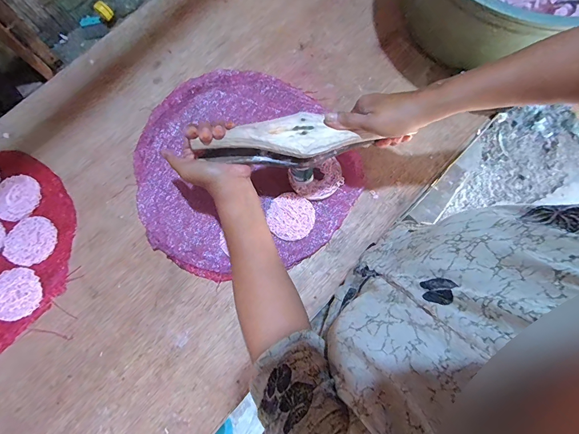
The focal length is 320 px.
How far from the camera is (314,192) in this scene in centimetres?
52.3

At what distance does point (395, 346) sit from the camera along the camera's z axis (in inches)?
10.72

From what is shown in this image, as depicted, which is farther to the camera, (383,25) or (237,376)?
(383,25)

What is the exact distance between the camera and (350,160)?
1.744 ft

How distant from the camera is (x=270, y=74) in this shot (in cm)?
59.4

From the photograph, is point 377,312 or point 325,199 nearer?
point 377,312

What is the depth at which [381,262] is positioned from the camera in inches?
15.30

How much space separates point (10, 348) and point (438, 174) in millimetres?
714

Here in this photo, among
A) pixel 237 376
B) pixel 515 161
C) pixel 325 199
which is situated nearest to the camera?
pixel 237 376

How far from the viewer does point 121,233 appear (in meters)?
0.526

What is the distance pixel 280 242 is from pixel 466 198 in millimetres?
1293

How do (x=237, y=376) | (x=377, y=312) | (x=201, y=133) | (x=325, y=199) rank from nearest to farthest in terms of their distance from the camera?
(x=377, y=312), (x=201, y=133), (x=237, y=376), (x=325, y=199)

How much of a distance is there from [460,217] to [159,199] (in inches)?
17.21

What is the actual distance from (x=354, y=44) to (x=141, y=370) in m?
0.663

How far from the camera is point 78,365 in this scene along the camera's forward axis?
469mm

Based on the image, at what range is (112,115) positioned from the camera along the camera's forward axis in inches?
22.77

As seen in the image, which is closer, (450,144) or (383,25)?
(450,144)

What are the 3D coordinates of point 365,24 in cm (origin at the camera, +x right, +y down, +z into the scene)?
(14.6, -36.9, 61.1)

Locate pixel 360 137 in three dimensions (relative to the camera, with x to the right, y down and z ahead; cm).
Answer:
(9.2, -10.2, 41.2)

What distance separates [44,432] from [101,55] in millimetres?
631

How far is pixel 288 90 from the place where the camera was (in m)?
0.572

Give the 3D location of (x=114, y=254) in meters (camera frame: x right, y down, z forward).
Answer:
(-0.283, 0.060, 0.516)

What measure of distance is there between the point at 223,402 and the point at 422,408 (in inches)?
13.09
